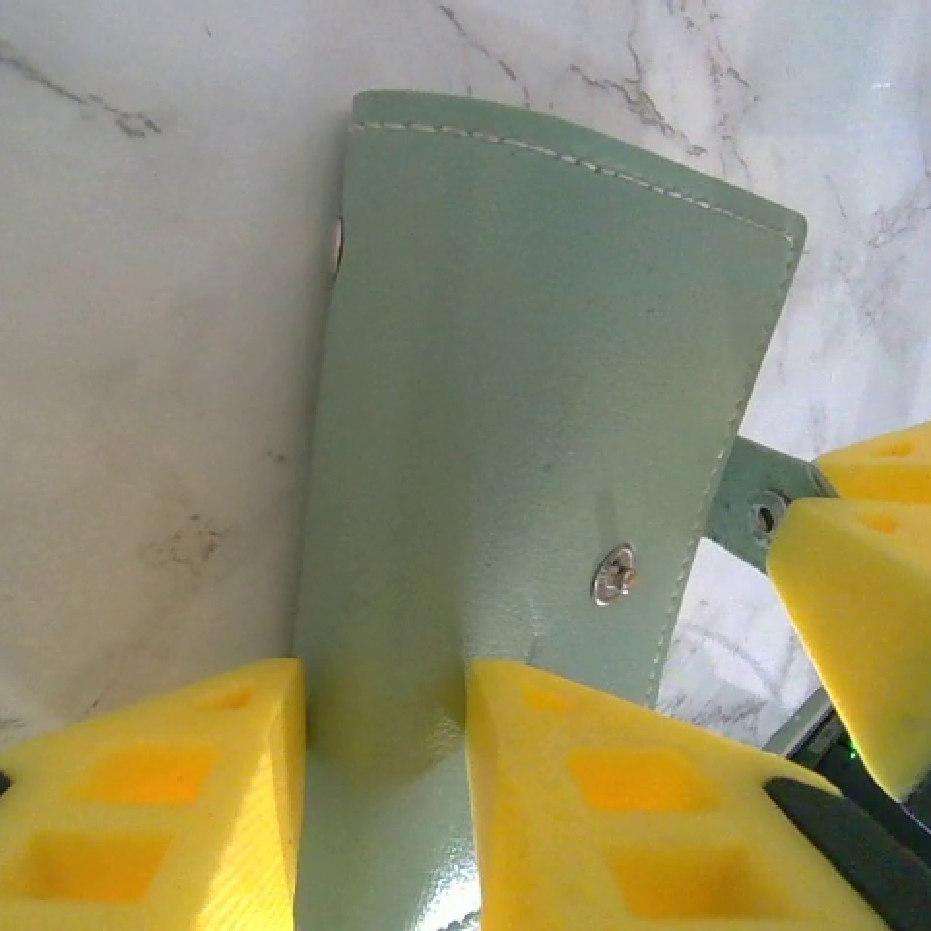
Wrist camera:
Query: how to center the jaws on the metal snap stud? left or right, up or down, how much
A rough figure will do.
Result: right: 3 centimeters; up: 0 centimeters
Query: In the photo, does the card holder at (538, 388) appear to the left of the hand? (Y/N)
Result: N
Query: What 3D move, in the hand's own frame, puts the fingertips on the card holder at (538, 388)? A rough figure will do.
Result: right: 2 centimeters; up: 4 centimeters; forward: 1 centimeter
